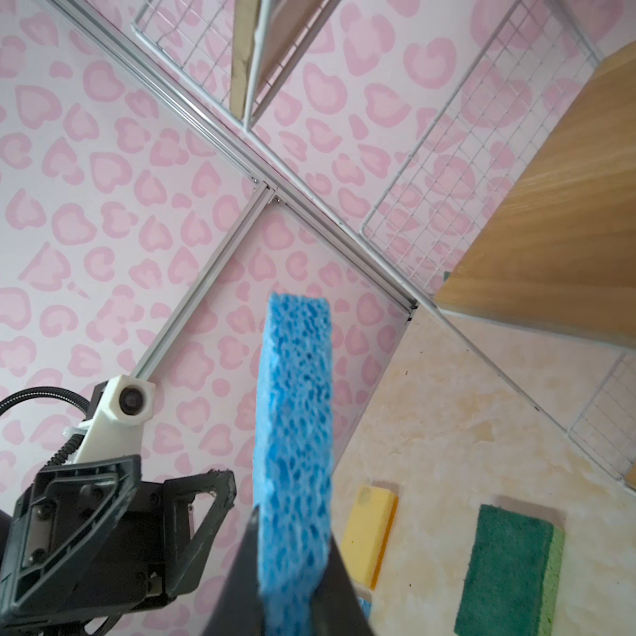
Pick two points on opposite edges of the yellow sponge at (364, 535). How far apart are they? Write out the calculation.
Real size ≈ 6.2 cm
Endpoints: (345, 530), (386, 541)
Size in pixels = sqrt((386 - 345)^2 + (541 - 530)^2) = 42 px
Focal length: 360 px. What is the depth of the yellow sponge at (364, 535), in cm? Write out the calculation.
Distance = focal length * real size / size in pixels = 360 * 6.2 / 42 = 53.1 cm
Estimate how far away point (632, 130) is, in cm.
17.7
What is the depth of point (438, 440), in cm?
50.5
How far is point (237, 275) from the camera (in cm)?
72.4
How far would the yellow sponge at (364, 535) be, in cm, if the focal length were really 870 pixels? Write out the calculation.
Distance = focal length * real size / size in pixels = 870 * 6.2 / 42 = 128.4 cm
